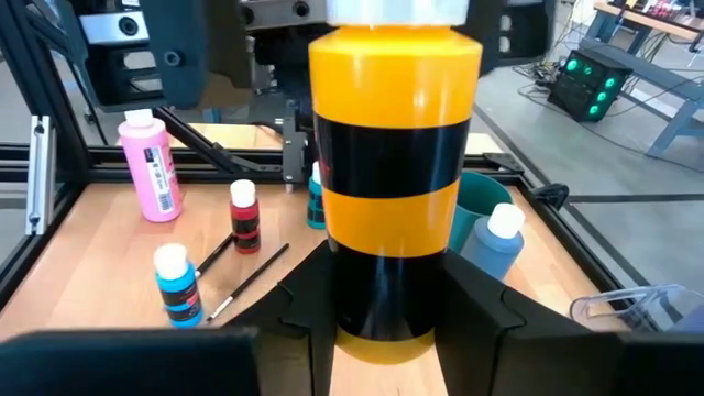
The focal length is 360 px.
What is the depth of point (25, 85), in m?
0.433
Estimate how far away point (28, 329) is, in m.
0.354
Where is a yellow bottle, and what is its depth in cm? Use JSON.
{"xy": [394, 65], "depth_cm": 6.2}
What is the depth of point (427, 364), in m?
0.376
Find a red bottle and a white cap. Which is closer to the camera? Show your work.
Red bottle: pixel (243, 190), depth ≈ 41.1 cm
White cap: pixel (507, 218), depth ≈ 33.2 cm
Depths: 33.2 < 41.1
Answer: white cap
